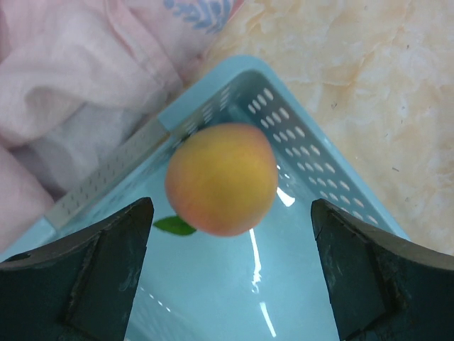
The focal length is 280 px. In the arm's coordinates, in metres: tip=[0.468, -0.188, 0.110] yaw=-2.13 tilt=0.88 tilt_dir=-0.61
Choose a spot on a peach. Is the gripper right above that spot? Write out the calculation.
Peach: pixel (221, 179)
Spot straight below the gripper: (231, 203)
Gap right in the picture ≈ -0.005 m
Gap up in the picture ≈ 0.014 m
Picture right, in the arm's axes = (cos(yaw), sin(yaw)) = (cos(-2.13), sin(-2.13)) = (-0.531, -0.848)
Picture up, in the arm's axes = (-sin(yaw), cos(yaw)) = (0.848, -0.531)
Move = gap right × picture right + gap up × picture up = -0.005 × (-0.531, -0.848) + 0.014 × (0.848, -0.531) = (0.015, -0.003) m
Goal = tip + move = (0.468, -0.188) + (0.015, -0.003) = (0.483, -0.191) m
Length of the move = √(0.015² + (-0.003)²) = 0.015 m
Lined up (within 0.02 m)? 0.015 < 0.02, so yes
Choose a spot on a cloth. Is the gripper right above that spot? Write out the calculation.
Cloth: pixel (64, 78)
Spot straight below the gripper: (231, 203)
Gap right in the picture ≈ -0.098 m
Gap up in the picture ≈ 0.073 m
Picture right, in the arm's axes = (cos(yaw), sin(yaw)) = (cos(-2.13), sin(-2.13)) = (-0.531, -0.848)
Picture up, in the arm's axes = (-sin(yaw), cos(yaw)) = (0.848, -0.531)
Move = gap right × picture right + gap up × picture up = -0.098 × (-0.531, -0.848) + 0.073 × (0.848, -0.531) = (0.114, 0.044) m
Goal = tip + move = (0.468, -0.188) + (0.114, 0.044) = (0.582, -0.144) m
Length of the move = √(0.114² + 0.044²) = 0.122 m
Lined up (within 0.02 m)? 0.122 ≥ 0.02, so no
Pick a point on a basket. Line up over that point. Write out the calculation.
Basket: pixel (319, 192)
Spot straight below the gripper: (231, 203)
Gap right in the picture ≈ 0.074 m
Gap up in the picture ≈ 0.002 m
Picture right, in the arm's axes = (cos(yaw), sin(yaw)) = (cos(-2.13), sin(-2.13)) = (-0.531, -0.848)
Picture up, in the arm's axes = (-sin(yaw), cos(yaw)) = (0.848, -0.531)
Move = gap right × picture right + gap up × picture up = 0.074 × (-0.531, -0.848) + 0.002 × (0.848, -0.531) = (-0.038, -0.064) m
Goal = tip + move = (0.468, -0.188) + (-0.038, -0.064) = (0.430, -0.252) m
Length of the move = √((-0.038)² + (-0.064)²) = 0.074 m
Lined up already (within 0.02 m)? 0.074 ≥ 0.02, so no
